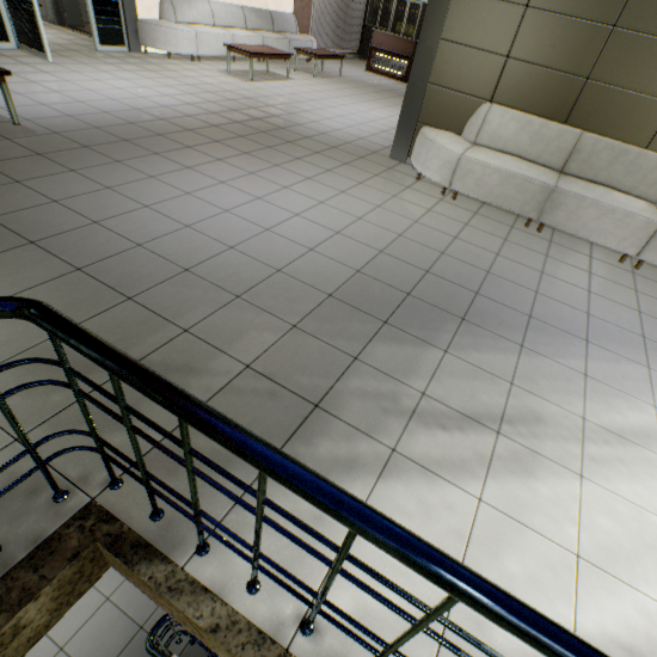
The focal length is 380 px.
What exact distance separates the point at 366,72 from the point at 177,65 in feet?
24.8

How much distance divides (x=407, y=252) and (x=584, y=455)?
7.77 ft

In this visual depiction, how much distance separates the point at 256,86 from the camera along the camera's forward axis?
337 inches

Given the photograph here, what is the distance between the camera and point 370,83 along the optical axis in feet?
39.5

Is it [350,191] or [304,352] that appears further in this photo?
[350,191]

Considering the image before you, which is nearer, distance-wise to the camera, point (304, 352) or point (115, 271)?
point (304, 352)

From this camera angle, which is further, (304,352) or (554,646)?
(304,352)

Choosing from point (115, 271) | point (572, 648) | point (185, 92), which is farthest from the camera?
point (185, 92)

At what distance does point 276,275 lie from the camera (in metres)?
3.17

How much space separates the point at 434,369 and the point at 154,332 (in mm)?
1845

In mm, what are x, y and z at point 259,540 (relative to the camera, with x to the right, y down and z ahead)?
(-210, 659, 1180)

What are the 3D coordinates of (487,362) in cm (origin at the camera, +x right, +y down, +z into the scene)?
(118, 25, 275)

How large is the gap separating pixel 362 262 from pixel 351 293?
0.54 metres

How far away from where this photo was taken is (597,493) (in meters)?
2.03

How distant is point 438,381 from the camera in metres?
2.52

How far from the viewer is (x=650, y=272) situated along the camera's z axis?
451 cm

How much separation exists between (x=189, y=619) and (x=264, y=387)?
1.12 m

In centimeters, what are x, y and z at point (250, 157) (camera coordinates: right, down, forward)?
(-101, -225, 517)

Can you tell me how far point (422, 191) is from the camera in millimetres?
5309

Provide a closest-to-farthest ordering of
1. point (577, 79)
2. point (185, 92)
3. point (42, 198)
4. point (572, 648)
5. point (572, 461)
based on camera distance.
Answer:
point (572, 648) < point (572, 461) < point (42, 198) < point (577, 79) < point (185, 92)

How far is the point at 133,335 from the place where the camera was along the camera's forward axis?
7.96 ft

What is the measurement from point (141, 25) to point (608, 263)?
1026 cm

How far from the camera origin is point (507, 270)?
3.92m
